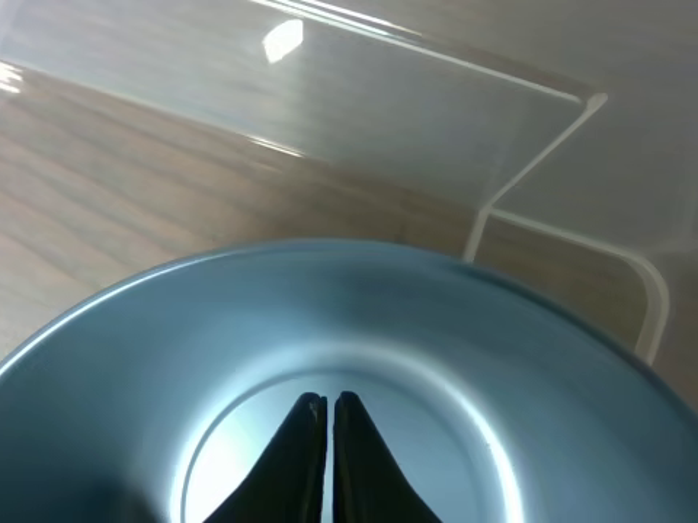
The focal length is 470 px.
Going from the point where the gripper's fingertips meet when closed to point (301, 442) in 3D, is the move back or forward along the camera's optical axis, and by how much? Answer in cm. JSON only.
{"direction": "back", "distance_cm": 2.0}

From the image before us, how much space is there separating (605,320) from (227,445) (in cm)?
14.6

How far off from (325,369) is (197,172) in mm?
92

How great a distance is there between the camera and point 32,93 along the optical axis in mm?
182

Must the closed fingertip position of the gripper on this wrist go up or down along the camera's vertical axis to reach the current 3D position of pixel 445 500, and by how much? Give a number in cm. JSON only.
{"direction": "down", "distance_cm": 4.3}

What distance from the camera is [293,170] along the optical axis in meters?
0.18

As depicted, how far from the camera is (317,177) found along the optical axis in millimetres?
182

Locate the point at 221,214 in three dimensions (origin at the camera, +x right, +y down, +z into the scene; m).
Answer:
(-0.049, -0.018, 0.181)

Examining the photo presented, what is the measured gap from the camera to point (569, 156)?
186 mm

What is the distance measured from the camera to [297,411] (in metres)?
0.09

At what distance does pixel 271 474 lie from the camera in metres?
0.07

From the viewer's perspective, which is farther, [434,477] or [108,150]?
[108,150]

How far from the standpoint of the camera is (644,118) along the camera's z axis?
186mm

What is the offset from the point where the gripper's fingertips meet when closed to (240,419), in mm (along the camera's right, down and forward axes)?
(-30, 17, 56)

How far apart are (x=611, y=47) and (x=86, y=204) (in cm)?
21.4

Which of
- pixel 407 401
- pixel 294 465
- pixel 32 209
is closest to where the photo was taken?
pixel 294 465

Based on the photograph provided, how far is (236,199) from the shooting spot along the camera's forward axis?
0.18m

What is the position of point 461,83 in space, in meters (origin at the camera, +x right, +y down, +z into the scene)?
(0.044, -0.070, 0.186)

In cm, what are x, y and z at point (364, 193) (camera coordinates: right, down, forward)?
(0.6, -2.6, 18.3)

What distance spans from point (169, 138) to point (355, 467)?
156mm

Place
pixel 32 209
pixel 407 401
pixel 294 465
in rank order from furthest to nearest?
pixel 32 209 > pixel 407 401 > pixel 294 465

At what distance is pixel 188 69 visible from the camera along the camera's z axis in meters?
0.18

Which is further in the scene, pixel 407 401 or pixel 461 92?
pixel 461 92

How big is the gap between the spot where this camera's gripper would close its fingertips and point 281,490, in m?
0.03

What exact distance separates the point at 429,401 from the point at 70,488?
0.339 feet

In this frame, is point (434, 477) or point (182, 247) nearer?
point (434, 477)

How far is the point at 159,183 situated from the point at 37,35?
0.08 metres
